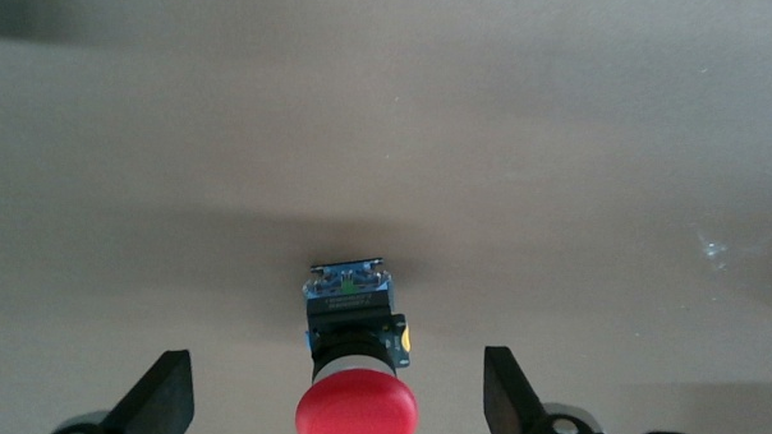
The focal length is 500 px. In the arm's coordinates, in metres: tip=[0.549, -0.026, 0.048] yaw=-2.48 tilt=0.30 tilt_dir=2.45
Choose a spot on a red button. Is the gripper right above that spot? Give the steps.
Red button: pixel (358, 416)
Going straight down, the gripper lands at: (341, 359)
Gap right in the picture ≈ 0.005 m
Gap up in the picture ≈ -0.009 m
Picture right, in the arm's axes = (cos(yaw), sin(yaw)) = (cos(-2.48), sin(-2.48)) = (-0.789, -0.614)
Picture up, in the arm's axes = (-sin(yaw), cos(yaw)) = (0.614, -0.789)
Move = gap right * picture right + gap up * picture up = 0.005 * (-0.789, -0.614) + (-0.009) * (0.614, -0.789) = (-0.009, 0.004) m
Goal = tip + move = (0.549, -0.026) + (-0.009, 0.004) = (0.540, -0.022) m
Distance to move = sqrt((-0.009)^2 + 0.004^2) = 0.010 m
Lined up (within 0.02 m)? 0.010 < 0.02, so yes
